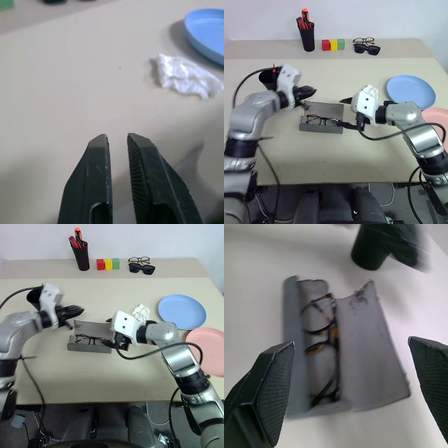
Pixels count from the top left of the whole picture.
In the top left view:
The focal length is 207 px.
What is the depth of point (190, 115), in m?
0.257
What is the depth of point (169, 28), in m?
0.401
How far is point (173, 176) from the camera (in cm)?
6.8
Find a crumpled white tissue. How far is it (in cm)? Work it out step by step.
Location: (186, 76)
Opposite edges: (157, 67), (223, 89)
Size in pixels = sqrt((223 - 157)^2 + (89 - 67)^2) = 70 px
True size: about 10.0 cm
Depth = focal length * true size / size in pixels = 207 * 10.0 / 70 = 29.6 cm
